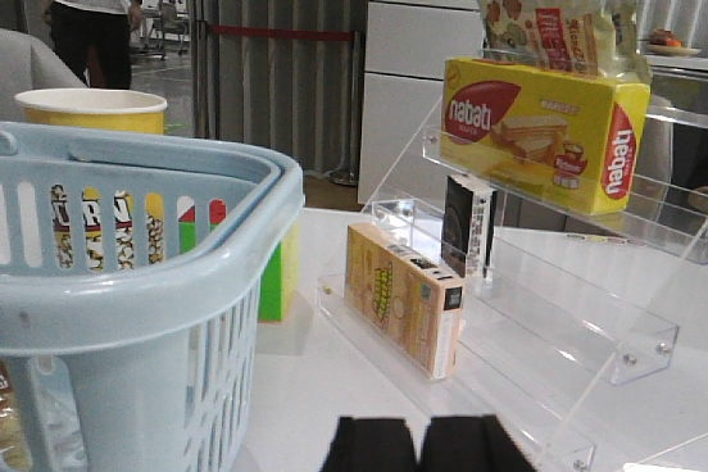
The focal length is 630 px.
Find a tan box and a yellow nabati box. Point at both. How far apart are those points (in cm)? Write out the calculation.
Tan box: at (408, 295), depth ≈ 50.7 cm
Yellow nabati box: at (548, 134), depth ≈ 47.7 cm
Difference across the image ≈ 16.1 cm
Depth difference = 50.7 - 47.7 = 3.0 cm
Straight-line distance = √(difference across the image² + depth difference²) = √(16.1² + 3.0²) = 16.4 cm
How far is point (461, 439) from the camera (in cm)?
10.5
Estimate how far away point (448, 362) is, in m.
0.50
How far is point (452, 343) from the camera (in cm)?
49.6
